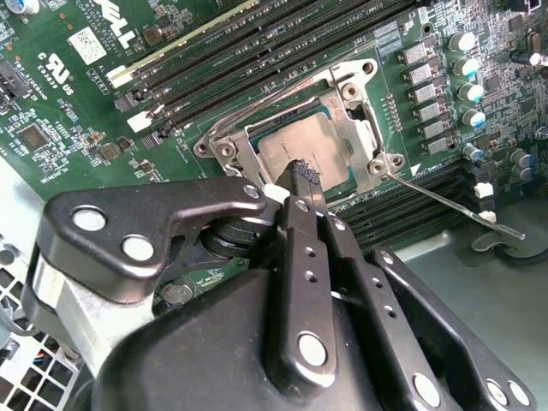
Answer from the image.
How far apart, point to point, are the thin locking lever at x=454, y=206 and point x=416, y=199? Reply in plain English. Just about 0.8 in.
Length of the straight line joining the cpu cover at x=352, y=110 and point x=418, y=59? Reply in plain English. Approximately 1.5 in.
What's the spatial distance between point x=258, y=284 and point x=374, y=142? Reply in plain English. Roughly 4.6 in.
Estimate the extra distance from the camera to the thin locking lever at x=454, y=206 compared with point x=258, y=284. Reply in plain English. Roughly 4.5 in.
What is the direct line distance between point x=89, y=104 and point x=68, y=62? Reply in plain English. It comes to 0.8 in.
